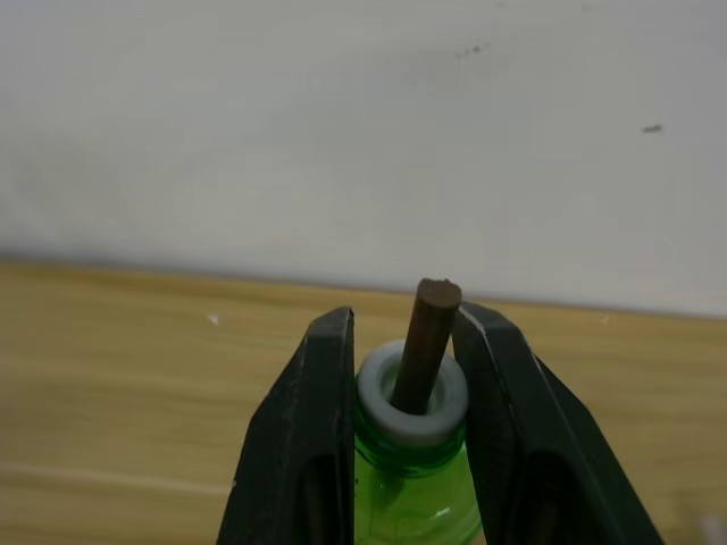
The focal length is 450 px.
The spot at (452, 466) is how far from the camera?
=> roughly 8.4 cm
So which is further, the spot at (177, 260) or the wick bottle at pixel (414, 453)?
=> the spot at (177, 260)
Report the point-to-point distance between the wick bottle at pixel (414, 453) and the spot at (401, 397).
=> roughly 1.0 cm
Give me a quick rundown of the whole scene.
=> Two dark gripper fingers are on either side of a green translucent container with a pale ring at its top and a brown rod sticking out. Behind it is a light wood-look surface meeting a whitish wall with a few dark marks. The background is a bit blurry.
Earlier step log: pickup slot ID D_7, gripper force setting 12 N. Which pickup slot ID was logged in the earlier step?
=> Slot D_7
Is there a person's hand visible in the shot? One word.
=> No
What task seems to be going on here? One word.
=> Grasping
